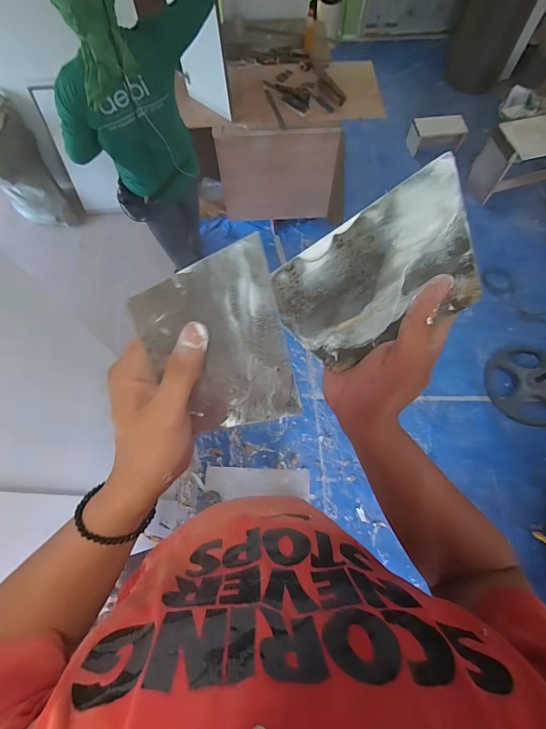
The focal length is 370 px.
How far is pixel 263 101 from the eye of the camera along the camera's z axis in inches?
71.32

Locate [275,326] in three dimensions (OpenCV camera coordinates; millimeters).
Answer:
(2, -28, 276)

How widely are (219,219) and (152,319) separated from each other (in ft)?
8.13

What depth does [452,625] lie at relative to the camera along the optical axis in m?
0.27

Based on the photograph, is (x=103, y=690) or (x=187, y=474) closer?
(x=103, y=690)

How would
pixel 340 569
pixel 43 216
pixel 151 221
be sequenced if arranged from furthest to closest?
1. pixel 43 216
2. pixel 151 221
3. pixel 340 569

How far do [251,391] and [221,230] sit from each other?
235.8 cm

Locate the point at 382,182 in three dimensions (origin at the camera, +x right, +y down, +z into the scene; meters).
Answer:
(0.713, -1.186, 2.392)

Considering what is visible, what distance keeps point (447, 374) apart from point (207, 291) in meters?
2.09

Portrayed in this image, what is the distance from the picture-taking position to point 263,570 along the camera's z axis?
0.32 meters

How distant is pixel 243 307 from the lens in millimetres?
265

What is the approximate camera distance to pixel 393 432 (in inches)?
11.57

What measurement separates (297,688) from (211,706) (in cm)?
4.7

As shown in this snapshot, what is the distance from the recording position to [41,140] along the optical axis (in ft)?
7.24

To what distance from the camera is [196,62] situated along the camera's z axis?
5.528 ft

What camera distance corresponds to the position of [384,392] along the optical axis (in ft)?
0.83

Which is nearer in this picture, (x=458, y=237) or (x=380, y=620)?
(x=458, y=237)

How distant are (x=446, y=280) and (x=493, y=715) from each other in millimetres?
247

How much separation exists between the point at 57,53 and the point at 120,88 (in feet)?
3.65

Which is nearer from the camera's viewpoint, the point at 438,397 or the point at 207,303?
the point at 207,303

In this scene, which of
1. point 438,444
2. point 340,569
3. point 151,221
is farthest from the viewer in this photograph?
point 438,444

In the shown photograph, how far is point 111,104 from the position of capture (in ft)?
4.07

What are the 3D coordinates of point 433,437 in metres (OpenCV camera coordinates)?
(0.905, 0.413, 2.067)
